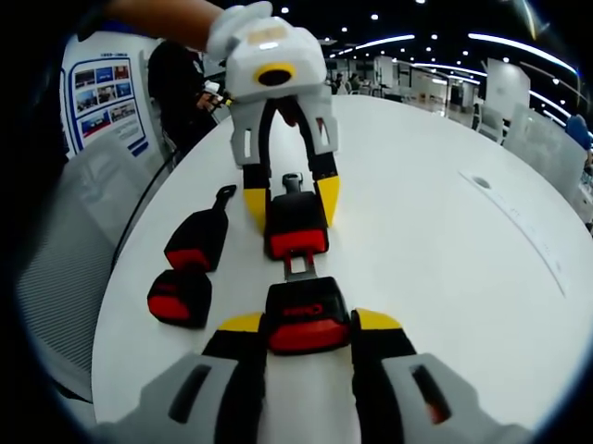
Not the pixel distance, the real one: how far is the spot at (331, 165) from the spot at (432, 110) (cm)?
609.9 centimeters.
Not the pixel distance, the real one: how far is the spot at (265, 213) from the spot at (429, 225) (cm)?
16.9 centimeters.
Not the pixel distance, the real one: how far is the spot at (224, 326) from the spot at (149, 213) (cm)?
29.4 centimeters.
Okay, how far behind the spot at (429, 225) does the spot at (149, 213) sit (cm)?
8.1 centimeters.
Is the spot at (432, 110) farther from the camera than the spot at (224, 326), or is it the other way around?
The spot at (432, 110).
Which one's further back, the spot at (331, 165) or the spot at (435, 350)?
The spot at (331, 165).
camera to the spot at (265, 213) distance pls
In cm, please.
17.6 centimeters.
